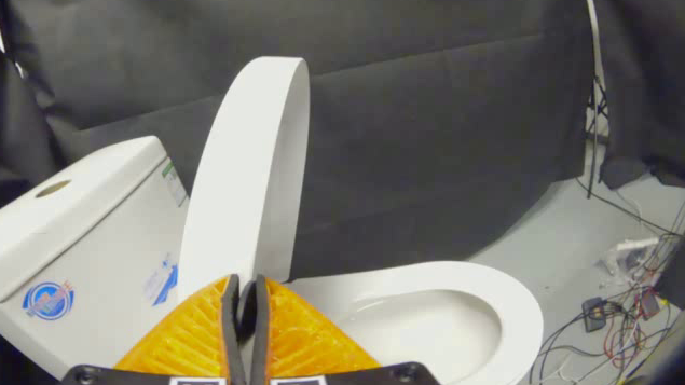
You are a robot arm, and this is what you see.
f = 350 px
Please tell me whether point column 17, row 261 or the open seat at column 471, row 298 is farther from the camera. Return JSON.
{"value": "open seat at column 471, row 298"}

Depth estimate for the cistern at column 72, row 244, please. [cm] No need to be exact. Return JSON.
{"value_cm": 22}

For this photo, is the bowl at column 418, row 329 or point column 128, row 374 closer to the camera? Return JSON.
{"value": "point column 128, row 374"}

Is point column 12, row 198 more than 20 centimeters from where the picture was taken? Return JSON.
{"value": true}

